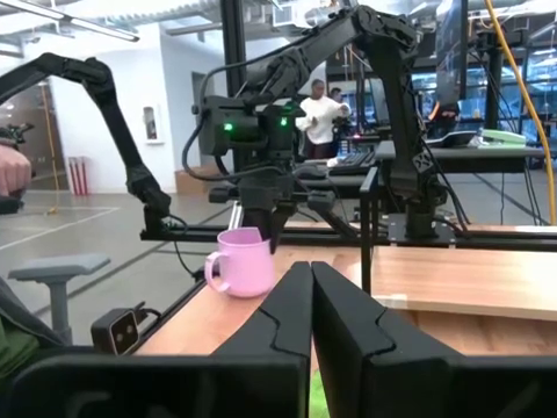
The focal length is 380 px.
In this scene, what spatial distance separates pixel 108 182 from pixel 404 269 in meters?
5.47

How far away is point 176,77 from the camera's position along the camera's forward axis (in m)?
5.35

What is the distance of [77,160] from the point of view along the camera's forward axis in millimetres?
5232

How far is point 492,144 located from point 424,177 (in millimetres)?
604

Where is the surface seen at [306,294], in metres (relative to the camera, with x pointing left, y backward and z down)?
(-0.006, -0.082, 0.019)

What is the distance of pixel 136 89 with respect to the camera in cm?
521.0

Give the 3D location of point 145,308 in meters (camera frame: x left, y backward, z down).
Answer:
(0.181, -0.510, 0.135)

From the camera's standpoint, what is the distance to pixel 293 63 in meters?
0.51

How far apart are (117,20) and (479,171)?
5321 millimetres

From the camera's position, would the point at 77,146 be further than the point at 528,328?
Yes

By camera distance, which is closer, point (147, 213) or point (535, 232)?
point (535, 232)

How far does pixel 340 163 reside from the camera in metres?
1.42

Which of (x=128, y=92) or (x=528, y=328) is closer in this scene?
(x=528, y=328)

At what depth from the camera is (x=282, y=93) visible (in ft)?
1.66

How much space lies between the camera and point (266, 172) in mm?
514

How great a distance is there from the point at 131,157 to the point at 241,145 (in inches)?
18.02

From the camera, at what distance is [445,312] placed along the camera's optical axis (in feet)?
1.61

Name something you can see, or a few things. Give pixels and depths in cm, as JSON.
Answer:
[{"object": "small light-purple mug", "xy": [241, 261], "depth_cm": 55.1}]
